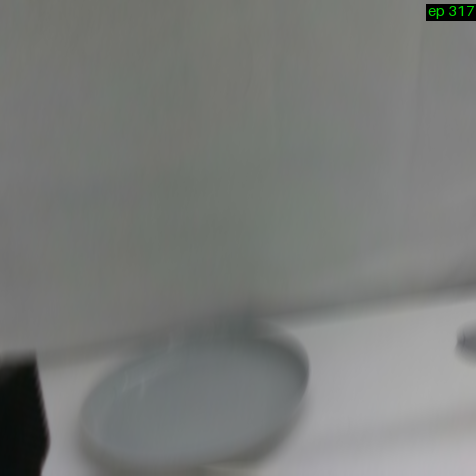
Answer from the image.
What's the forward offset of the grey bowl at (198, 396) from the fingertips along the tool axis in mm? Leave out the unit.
328
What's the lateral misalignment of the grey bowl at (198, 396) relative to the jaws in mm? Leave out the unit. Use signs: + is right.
-68
